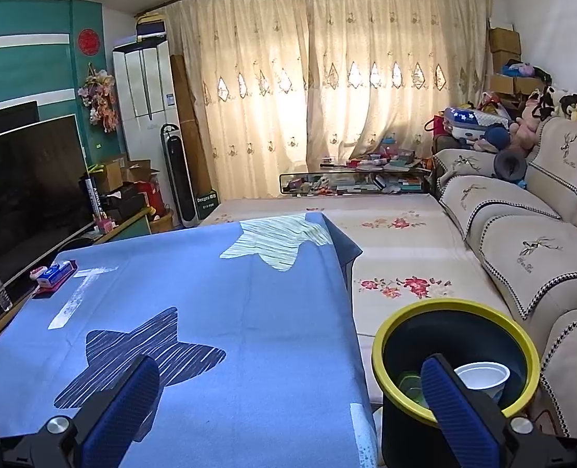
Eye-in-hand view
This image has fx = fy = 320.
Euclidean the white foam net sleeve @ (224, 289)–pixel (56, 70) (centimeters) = not in this picture
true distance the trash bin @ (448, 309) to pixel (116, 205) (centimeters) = 224.8
